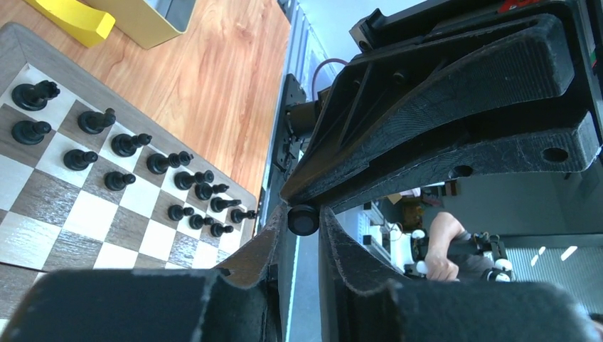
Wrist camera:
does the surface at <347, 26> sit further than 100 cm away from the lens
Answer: Nope.
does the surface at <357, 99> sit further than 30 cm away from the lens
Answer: Nope.
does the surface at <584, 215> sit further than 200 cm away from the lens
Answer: Yep.
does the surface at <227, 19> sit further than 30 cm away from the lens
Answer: Yep.
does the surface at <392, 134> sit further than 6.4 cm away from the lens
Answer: Yep.
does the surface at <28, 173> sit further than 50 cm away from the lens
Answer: Nope.
